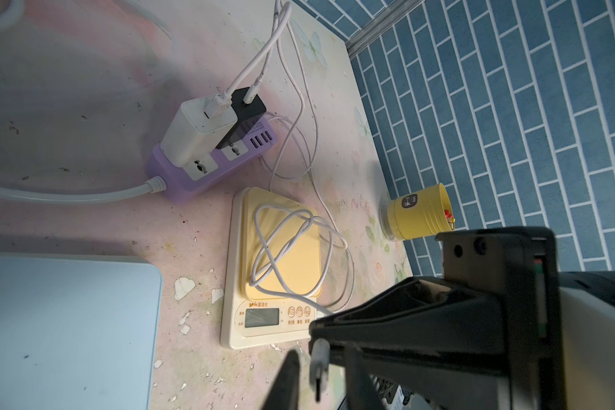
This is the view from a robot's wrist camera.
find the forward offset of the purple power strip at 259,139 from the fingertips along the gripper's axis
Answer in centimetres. 24.6 centimetres.
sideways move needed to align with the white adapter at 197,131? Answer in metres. Left by 0.096 metres.
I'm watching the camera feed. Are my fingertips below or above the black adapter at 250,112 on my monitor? Below.
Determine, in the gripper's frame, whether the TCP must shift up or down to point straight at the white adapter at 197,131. Up.
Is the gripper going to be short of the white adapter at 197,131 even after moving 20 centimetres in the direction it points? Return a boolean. False
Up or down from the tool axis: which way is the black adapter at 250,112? Up.
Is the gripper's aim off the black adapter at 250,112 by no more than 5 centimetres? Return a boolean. False
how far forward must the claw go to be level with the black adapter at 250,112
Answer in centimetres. 18.8 centimetres.
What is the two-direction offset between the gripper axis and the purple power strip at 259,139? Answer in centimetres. Left by 8.0 centimetres, up by 4.1 centimetres.
